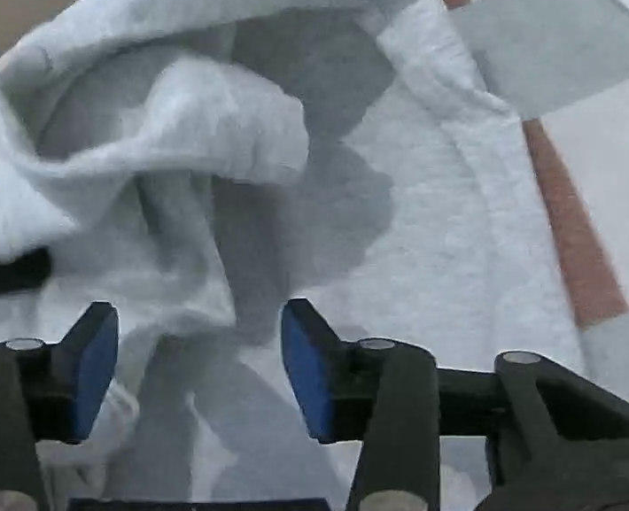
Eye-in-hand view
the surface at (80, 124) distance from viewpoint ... 17.0 centimeters
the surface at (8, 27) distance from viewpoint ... 33.9 centimeters
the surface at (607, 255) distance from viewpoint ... 18.0 centimeters
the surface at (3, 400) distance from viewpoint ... 7.5 centimeters
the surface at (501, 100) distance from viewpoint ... 21.0 centimeters
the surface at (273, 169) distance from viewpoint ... 17.3 centimeters
